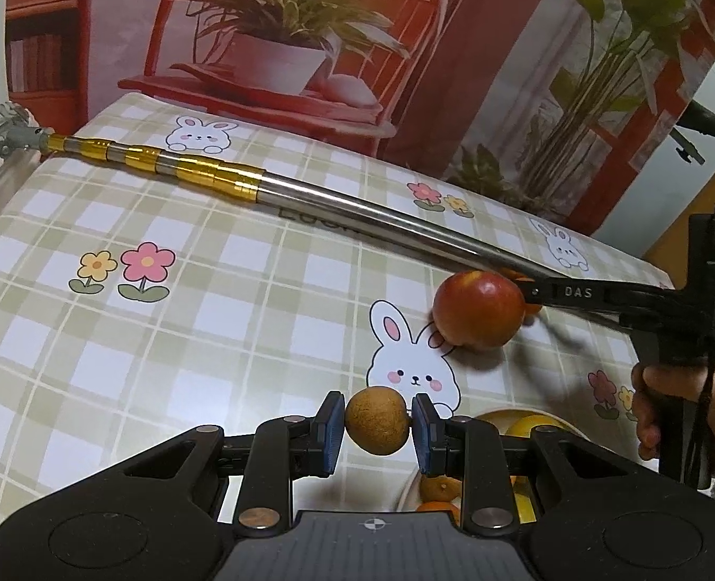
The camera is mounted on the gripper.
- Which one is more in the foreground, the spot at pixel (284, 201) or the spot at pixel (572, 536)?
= spot at pixel (572, 536)
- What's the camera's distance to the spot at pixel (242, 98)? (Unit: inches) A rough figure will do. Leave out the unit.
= 22
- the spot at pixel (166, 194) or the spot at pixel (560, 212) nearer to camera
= spot at pixel (166, 194)
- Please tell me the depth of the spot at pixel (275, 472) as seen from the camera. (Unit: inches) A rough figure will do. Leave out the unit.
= 3
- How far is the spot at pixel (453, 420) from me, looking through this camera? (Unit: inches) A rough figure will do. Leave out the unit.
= 4
